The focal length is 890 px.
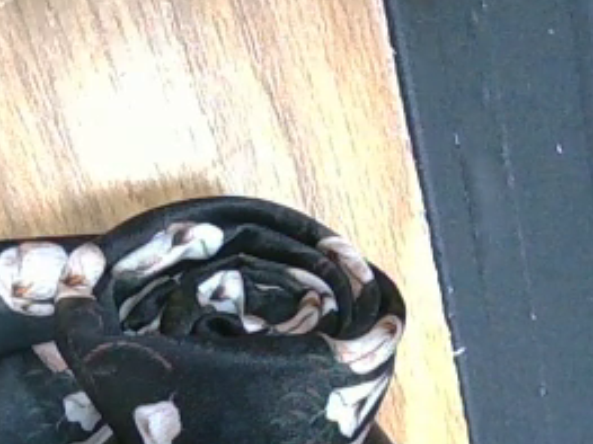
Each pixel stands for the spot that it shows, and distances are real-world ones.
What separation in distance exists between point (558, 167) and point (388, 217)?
0.130ft

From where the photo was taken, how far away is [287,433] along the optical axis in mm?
101

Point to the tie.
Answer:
(244,352)

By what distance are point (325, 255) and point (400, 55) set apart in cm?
5.0

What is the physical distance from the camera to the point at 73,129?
14.1 centimetres

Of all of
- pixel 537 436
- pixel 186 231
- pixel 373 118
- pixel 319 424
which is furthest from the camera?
pixel 537 436

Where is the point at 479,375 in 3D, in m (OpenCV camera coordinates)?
(0.038, 0.032, 0.180)

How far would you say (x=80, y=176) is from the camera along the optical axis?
142 millimetres

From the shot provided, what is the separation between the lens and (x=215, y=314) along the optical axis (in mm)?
120

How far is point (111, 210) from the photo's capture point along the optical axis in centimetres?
14.5

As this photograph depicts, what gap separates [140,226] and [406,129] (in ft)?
0.190

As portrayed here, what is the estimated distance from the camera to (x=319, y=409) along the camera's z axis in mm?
102

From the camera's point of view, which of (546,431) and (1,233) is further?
(546,431)

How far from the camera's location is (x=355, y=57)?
158 mm

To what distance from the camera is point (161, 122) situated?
0.146 meters

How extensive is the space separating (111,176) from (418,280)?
62 millimetres

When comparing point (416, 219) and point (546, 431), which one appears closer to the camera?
point (416, 219)

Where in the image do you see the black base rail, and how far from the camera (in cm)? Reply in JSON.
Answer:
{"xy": [582, 104], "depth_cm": 18.0}

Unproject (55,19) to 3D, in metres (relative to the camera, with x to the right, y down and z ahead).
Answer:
(-0.037, -0.031, 0.137)
